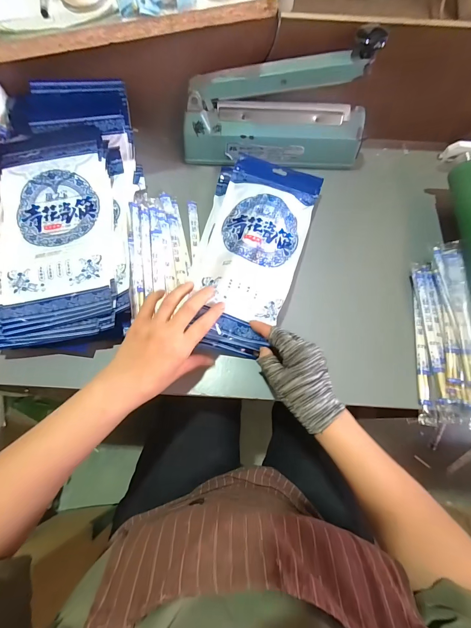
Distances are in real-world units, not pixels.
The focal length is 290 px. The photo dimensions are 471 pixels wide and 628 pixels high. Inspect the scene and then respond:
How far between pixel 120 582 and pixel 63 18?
58.2 cm

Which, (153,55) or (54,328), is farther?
(153,55)

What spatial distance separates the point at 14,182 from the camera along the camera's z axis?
0.467 meters

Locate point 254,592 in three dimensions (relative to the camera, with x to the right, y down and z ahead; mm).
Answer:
(13, 184, 195)

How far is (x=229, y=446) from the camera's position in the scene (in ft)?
1.660

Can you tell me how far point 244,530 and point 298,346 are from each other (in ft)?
0.617

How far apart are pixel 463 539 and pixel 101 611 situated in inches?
12.34

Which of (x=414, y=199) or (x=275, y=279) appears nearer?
(x=275, y=279)

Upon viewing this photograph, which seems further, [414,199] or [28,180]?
[414,199]

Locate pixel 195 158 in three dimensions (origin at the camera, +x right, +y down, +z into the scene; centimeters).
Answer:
(-7.1, -27.6, 52.3)

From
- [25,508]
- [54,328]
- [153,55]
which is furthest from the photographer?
[153,55]

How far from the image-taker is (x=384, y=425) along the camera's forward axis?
85.4 cm

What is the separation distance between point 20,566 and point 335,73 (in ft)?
2.251

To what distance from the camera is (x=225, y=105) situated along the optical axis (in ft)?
1.556

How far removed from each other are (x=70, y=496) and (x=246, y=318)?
858mm

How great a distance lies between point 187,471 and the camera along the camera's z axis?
0.474 m

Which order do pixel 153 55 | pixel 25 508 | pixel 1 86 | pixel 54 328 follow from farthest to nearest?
pixel 1 86 > pixel 153 55 > pixel 54 328 > pixel 25 508

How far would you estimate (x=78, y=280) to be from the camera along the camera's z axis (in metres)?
0.418

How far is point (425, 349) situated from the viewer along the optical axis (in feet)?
1.380

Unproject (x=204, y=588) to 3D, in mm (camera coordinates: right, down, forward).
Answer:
(-20, 182, 195)

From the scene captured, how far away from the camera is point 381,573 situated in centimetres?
22.9

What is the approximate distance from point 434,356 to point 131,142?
595 mm

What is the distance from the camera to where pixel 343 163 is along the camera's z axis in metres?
0.520
